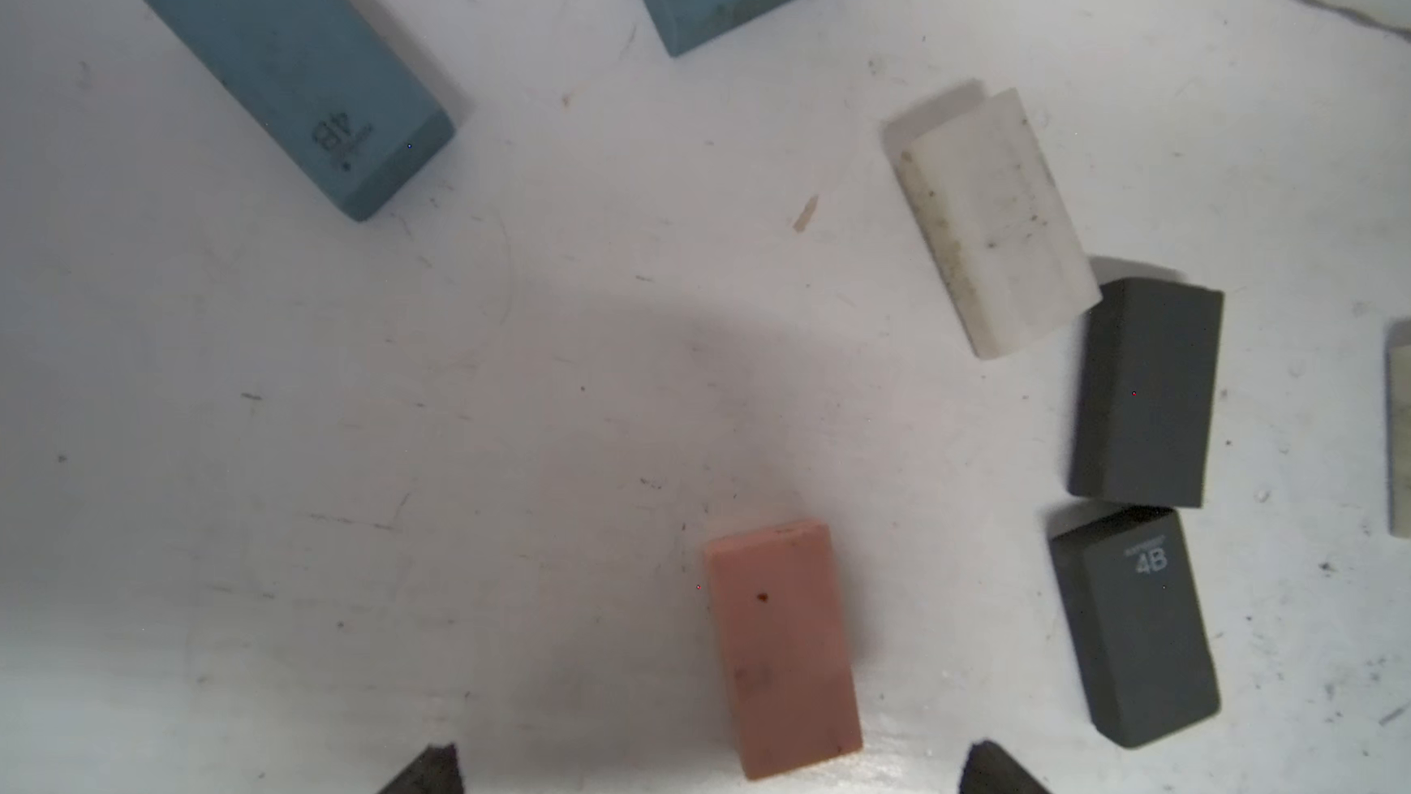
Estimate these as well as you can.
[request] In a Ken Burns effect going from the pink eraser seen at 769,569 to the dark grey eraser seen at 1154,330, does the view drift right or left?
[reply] Right.
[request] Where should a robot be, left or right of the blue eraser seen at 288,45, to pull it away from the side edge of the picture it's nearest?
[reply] Right.
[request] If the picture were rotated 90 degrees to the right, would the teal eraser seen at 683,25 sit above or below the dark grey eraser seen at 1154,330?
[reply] Above.
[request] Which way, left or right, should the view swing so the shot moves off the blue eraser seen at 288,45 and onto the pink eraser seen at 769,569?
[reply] Right.
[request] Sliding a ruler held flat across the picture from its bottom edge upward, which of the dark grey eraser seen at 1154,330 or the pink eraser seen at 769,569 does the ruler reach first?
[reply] The pink eraser.
